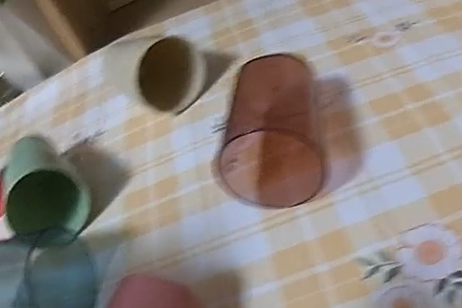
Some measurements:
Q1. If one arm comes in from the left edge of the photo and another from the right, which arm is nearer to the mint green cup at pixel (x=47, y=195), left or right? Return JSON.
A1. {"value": "left"}

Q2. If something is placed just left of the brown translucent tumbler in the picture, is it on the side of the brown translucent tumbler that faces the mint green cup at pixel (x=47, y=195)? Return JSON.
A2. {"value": "yes"}

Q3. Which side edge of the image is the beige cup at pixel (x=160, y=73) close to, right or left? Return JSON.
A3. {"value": "left"}

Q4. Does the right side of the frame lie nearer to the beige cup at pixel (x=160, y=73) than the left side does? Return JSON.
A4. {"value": "no"}

